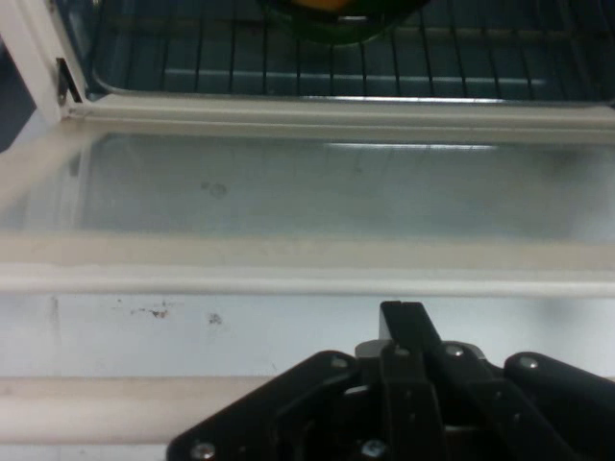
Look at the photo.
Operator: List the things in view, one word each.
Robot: gripper, door, rack, bowl
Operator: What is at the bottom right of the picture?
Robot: a black robot gripper
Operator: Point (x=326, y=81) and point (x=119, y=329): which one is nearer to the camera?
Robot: point (x=119, y=329)
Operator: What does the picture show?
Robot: A black robot gripper is in front of a white-framed oven-like appliance with its glass door open and a dark green object on the wire rack inside.
